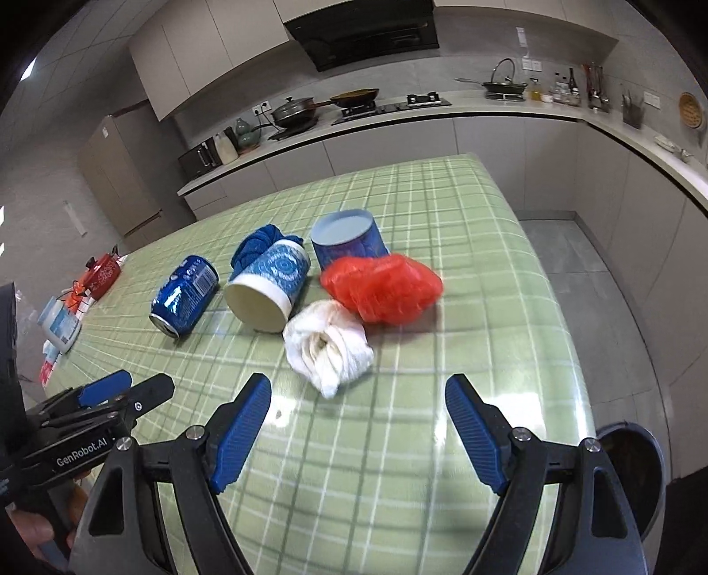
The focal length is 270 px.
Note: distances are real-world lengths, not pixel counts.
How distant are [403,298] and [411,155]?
1.520 meters

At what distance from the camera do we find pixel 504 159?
4.224 feet

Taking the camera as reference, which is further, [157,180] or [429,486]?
[157,180]

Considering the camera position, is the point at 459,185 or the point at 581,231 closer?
the point at 459,185

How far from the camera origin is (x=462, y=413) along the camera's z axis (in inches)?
3.74

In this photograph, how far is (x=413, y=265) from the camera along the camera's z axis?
0.198 m

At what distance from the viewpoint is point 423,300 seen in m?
0.202

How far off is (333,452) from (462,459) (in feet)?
0.292

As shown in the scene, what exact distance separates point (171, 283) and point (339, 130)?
1469mm

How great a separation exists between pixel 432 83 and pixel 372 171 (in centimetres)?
168.6

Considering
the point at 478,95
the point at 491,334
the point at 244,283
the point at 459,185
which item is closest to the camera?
the point at 491,334

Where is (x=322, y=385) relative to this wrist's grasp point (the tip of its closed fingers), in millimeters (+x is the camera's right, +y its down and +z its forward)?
(-24, 19, 54)

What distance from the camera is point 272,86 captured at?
5.076 feet

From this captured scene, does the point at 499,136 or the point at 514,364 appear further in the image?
the point at 499,136

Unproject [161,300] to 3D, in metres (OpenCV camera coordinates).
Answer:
(-0.249, -0.006, 0.282)

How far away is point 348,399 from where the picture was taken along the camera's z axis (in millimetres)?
200

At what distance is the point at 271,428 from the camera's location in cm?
19.8

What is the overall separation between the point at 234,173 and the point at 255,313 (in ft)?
6.042

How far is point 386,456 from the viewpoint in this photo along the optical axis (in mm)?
162

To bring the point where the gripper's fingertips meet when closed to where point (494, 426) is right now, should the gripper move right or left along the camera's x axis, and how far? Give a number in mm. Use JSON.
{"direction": "right", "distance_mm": 45}

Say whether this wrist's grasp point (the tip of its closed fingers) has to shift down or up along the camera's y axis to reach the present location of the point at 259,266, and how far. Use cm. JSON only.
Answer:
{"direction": "up", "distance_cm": 7.3}

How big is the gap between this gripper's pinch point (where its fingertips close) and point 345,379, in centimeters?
6.3

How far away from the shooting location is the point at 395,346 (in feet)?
0.726

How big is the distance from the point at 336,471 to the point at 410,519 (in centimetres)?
6.2

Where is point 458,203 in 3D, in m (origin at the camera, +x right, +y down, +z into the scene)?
(0.141, -0.141, 0.341)

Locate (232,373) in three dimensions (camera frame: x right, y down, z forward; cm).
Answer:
(-12.5, 7.0, 24.9)

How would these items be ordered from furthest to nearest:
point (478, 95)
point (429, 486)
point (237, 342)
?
point (478, 95)
point (237, 342)
point (429, 486)
